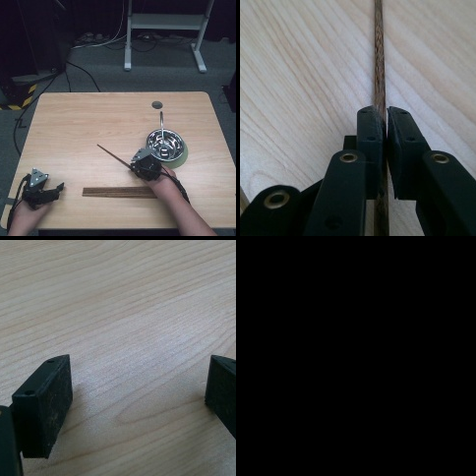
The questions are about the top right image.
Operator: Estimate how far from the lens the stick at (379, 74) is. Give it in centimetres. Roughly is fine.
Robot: 13 cm
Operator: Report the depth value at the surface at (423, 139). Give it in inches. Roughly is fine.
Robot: 3 in
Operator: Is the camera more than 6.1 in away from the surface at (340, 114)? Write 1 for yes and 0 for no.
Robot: 0
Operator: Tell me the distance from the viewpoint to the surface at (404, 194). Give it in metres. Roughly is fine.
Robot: 0.08 m
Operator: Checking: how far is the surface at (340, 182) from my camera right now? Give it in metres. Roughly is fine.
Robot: 0.06 m
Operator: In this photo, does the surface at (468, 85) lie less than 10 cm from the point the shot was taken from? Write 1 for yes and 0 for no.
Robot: 0
